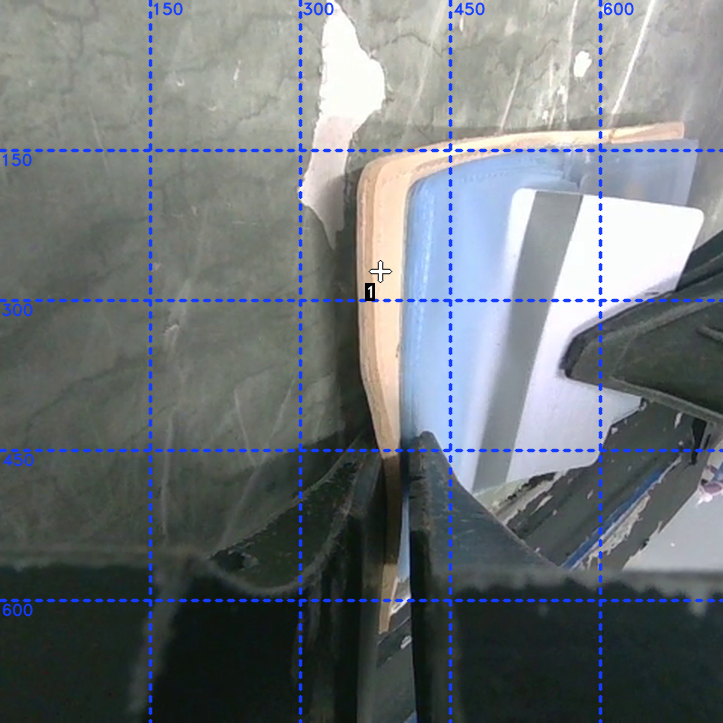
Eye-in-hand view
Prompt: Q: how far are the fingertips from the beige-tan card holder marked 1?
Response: 4.2 centimeters.

